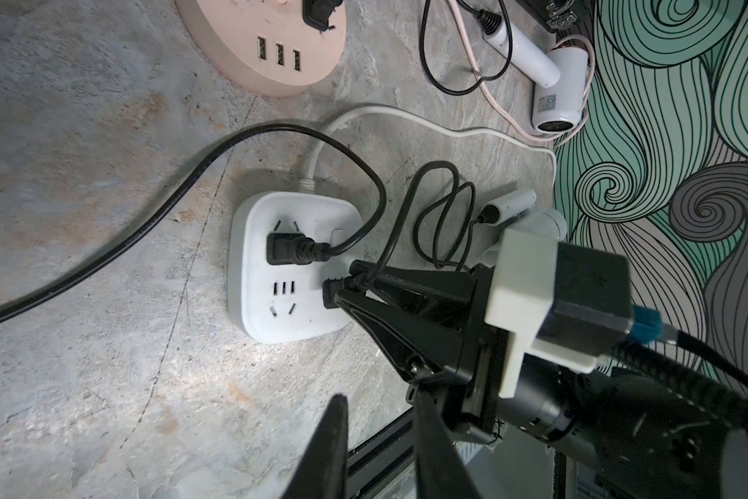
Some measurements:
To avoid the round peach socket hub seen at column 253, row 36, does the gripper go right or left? Right
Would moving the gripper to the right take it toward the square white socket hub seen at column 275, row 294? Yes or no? No
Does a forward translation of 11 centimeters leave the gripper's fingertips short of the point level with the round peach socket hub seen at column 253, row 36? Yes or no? Yes
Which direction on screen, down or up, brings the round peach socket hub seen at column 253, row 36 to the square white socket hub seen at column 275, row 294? Down
